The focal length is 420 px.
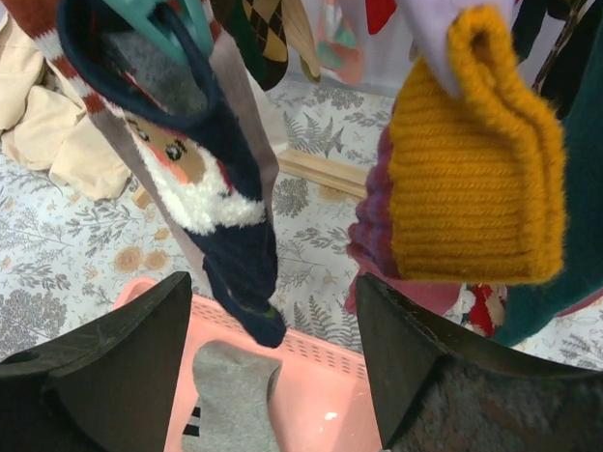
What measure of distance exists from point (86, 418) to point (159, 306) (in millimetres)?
43

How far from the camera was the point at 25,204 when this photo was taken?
61.4 centimetres

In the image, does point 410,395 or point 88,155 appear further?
point 88,155

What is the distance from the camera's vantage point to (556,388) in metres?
0.04

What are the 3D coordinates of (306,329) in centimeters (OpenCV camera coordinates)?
(0.5, 11.6, 46.6)

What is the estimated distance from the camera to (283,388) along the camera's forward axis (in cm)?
43.3

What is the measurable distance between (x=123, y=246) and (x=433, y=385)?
54.4cm

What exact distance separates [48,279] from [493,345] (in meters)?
0.59

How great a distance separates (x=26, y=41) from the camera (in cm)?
67.0

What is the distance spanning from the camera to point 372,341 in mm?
124

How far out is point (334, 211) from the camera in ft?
1.76

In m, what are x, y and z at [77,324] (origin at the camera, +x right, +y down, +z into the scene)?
(-0.280, 0.123, 0.502)

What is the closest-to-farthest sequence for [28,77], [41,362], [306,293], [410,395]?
[41,362] < [410,395] < [306,293] < [28,77]

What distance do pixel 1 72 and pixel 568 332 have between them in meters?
0.89

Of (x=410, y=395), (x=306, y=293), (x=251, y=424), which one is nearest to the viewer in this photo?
(x=410, y=395)

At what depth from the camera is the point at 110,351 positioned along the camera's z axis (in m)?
0.08

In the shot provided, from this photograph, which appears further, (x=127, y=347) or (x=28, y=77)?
(x=28, y=77)

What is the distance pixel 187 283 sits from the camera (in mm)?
140

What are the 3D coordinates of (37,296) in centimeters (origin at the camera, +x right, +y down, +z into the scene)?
(-35.2, 9.3, 53.0)

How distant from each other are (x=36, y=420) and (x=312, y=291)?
1.448 ft

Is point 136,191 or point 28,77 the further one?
point 28,77

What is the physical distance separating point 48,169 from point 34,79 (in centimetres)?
16.8

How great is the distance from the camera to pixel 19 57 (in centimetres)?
67.2
